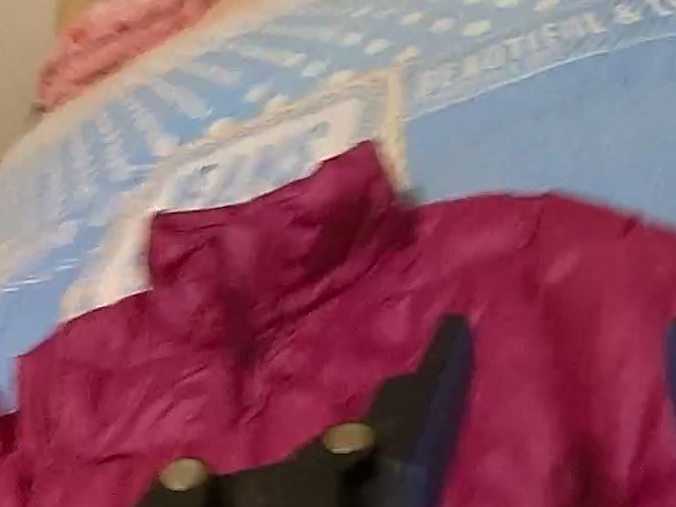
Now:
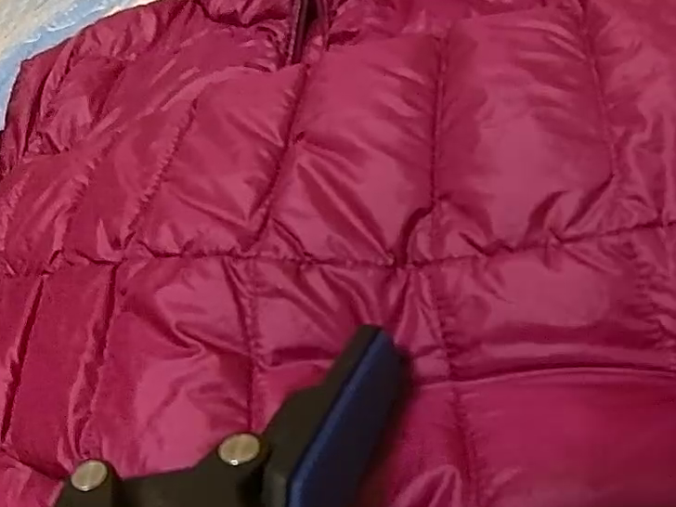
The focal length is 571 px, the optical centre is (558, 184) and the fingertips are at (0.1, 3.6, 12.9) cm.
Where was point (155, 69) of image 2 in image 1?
[135, 382]
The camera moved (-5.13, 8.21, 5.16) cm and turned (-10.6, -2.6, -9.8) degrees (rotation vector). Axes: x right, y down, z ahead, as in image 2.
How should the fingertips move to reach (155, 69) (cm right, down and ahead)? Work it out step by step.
Match in image 1: (135, 382)
Lens distortion: too large to triangulate
Depth ≈ 22.3 cm
Right of the camera ≈ -19.7 cm
Down from the camera ≈ -5.6 cm
From the fingertips = (right, down, depth) - fingertips = (-19.7, -5.6, 22.3) - (0.1, 3.6, 12.9) = (-19.8, -9.2, 9.4) cm
Is that point where the fingertips would close? no
